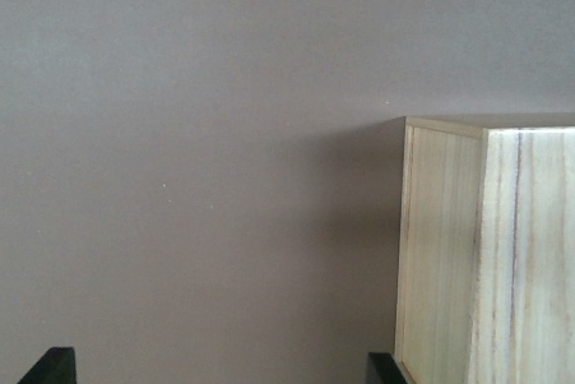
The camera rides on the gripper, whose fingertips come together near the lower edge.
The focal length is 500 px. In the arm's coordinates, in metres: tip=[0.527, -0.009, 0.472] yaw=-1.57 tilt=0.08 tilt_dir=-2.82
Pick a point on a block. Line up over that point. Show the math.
Block: pixel (527, 310)
Going straight down, the gripper lands at: (235, 183)
Gap right in the image ≈ 0.270 m
Gap up in the image ≈ -0.097 m
Image right, in the arm's axes = (cos(yaw), sin(yaw)) = (cos(-1.57), sin(-1.57)) = (0.001, -1.000)
Image up, in the arm's axes = (-sin(yaw), cos(yaw)) = (1.000, 0.001)
Move = gap right * image right + gap up * image up = 0.270 * (0.001, -1.000) + (-0.097) * (1.000, 0.001) = (-0.097, -0.270) m
Target = tip + move = (0.527, -0.009) + (-0.097, -0.270) = (0.430, -0.279) m
Length of the move = sqrt((-0.097)^2 + (-0.270)^2) = 0.287 m
Lined up to begin with (within 0.02 m)? 0.287 >= 0.02, so no
